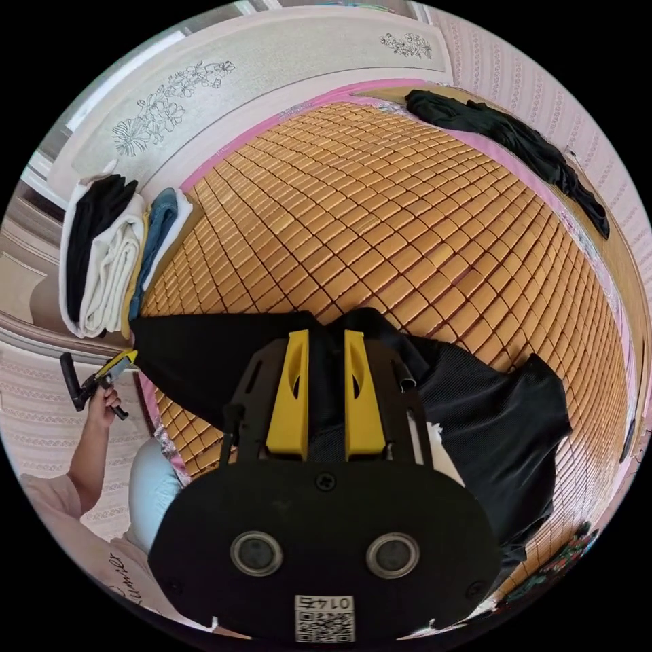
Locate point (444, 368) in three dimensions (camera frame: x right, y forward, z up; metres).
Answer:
(0.105, 0.151, -0.033)

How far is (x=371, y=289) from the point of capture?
19.4 centimetres

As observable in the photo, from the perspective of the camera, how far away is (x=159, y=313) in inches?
11.02

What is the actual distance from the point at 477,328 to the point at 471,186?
0.235 metres

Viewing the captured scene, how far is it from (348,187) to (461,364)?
27.3 cm

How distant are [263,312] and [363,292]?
118 millimetres

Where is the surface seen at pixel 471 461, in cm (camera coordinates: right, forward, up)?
(14.8, 13.4, -13.4)

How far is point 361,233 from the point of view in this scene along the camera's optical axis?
21.0 cm

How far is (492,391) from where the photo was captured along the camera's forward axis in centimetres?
13.9

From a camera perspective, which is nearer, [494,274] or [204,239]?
[494,274]

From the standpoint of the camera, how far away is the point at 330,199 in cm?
23.3

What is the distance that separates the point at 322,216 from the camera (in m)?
0.229

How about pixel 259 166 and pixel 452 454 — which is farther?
pixel 259 166

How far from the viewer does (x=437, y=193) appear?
199 millimetres

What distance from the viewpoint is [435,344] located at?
0.162 m

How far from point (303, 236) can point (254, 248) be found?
7.5 cm

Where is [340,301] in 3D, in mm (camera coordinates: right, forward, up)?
(13, 200, 31)

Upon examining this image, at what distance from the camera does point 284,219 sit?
0.795 feet

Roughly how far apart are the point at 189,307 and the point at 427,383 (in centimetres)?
33.8

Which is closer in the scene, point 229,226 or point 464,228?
point 464,228

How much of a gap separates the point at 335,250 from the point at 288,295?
7.8 cm
